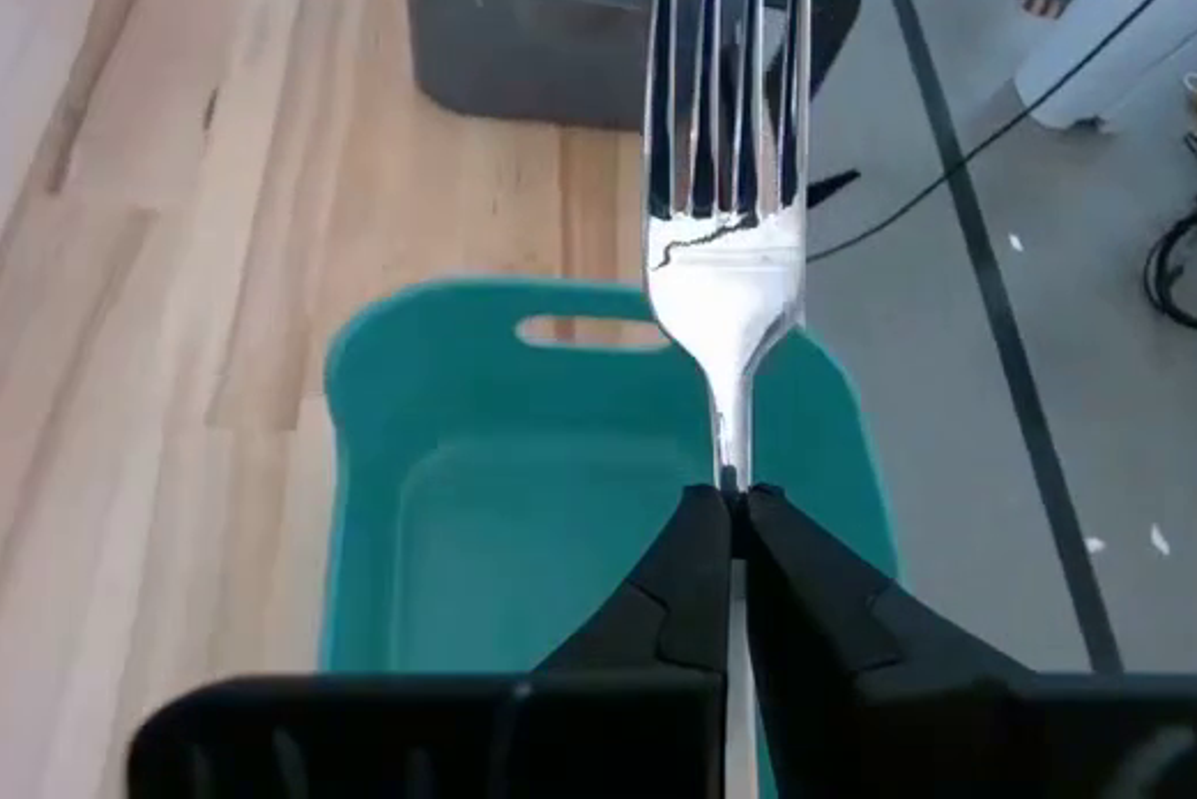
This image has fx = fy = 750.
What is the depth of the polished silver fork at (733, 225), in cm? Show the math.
True span: about 2.4 cm
Edges: (646, 223), (805, 228)
Span in pixels = sqrt((805 - 646)^2 + (228 - 223)^2) = 159 px
Distance from the camera = focal length * true span / span in pixels = 750 * 2.4 / 159 = 11.3 cm
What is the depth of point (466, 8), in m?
0.275
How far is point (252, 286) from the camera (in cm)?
25.8
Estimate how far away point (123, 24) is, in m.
0.288
